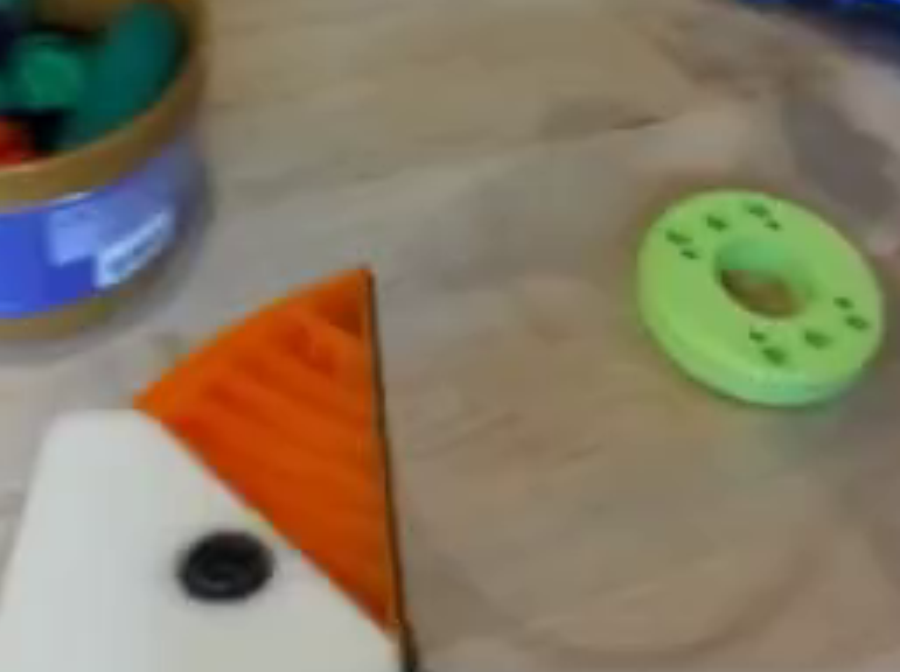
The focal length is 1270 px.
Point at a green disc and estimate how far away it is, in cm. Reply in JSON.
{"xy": [775, 344], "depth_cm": 44.4}
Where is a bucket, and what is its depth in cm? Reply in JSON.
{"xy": [12, 250], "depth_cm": 37.6}
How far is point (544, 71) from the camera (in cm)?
55.2
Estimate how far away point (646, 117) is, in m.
0.54
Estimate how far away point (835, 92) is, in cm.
56.6
